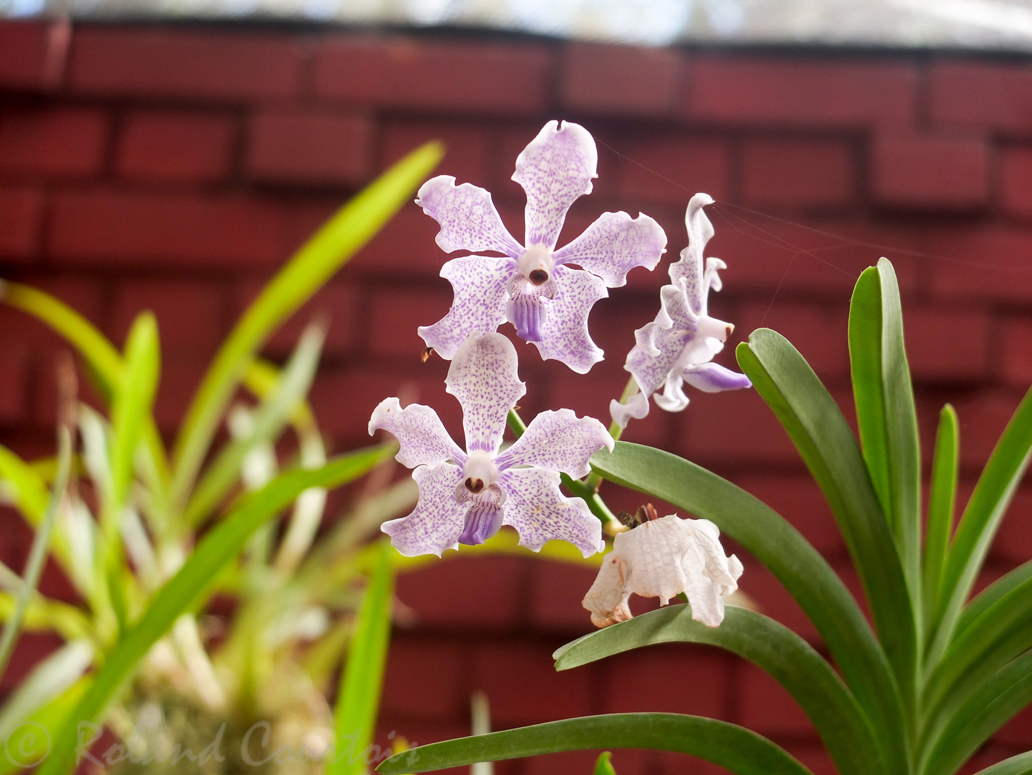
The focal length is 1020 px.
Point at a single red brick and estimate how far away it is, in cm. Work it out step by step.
Pixel: (167, 231)
Edge pixels: (52, 226), (283, 235)
Apparent span = sqrt((283 - 52)^2 + (235 - 226)^2) = 231 px
Actual span: about 17.0 cm
Depth = focal length * actual span / apparent span = 1020 * 17.0 / 231 = 75.1 cm
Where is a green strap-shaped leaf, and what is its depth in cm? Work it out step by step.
Pixel: (840, 490)
Edge pixels: (766, 328), (908, 725)
Apparent span = sqrt((908 - 766)^2 + (725 - 328)^2) = 422 px
Actual span: about 11.6 cm
Depth = focal length * actual span / apparent span = 1020 * 11.6 / 422 = 28.0 cm
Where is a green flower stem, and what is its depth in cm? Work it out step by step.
Pixel: (575, 485)
Edge pixels: (509, 412), (621, 528)
Apparent span = sqrt((621 - 509)^2 + (528 - 412)^2) = 161 px
Actual span: about 4.3 cm
Depth = focal length * actual span / apparent span = 1020 * 4.3 / 161 = 27.2 cm
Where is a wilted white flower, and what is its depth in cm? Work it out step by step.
Pixel: (664, 570)
Edge pixels: (592, 586), (736, 557)
Apparent span = sqrt((736 - 592)^2 + (586 - 557)^2) = 147 px
Actual span: about 3.6 cm
Depth = focal length * actual span / apparent span = 1020 * 3.6 / 147 = 25.0 cm
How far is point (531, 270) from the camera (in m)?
0.25
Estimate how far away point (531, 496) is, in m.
0.25
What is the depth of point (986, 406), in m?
0.70
